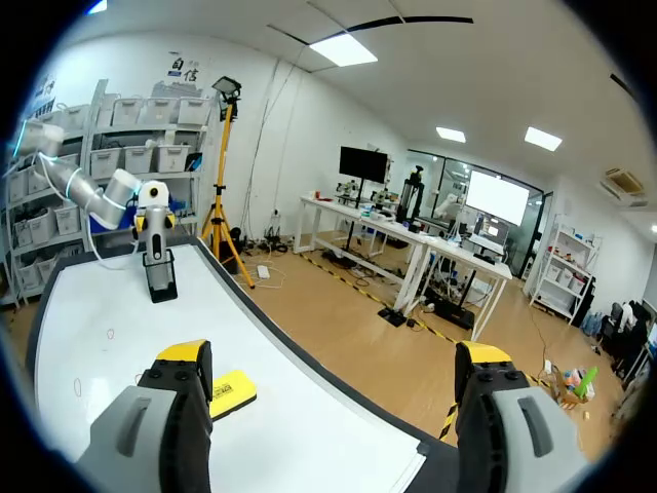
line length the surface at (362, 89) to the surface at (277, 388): 3.96 m
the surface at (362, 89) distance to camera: 2.88 m
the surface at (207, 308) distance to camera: 0.41 m
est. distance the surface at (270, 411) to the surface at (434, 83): 3.46 m
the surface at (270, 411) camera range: 0.24 m
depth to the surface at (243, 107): 2.00 m
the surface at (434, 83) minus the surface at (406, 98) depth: -0.75 m
